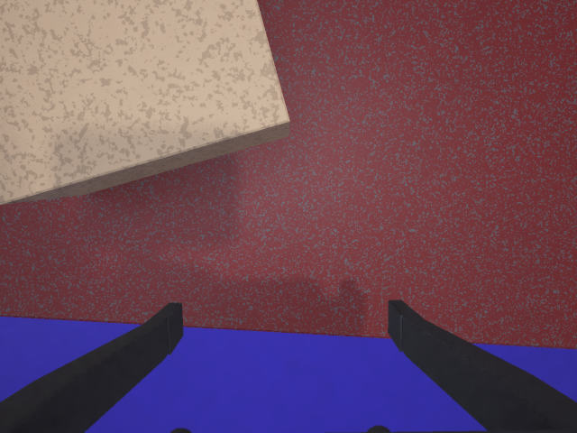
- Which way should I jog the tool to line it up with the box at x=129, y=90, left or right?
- left
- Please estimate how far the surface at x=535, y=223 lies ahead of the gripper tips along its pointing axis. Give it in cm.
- 5.8 centimeters
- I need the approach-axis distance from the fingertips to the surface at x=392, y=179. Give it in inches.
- 2.3 inches
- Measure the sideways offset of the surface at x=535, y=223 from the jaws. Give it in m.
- 0.147 meters right
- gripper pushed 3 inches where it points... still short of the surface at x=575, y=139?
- no
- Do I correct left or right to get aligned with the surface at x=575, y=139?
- right
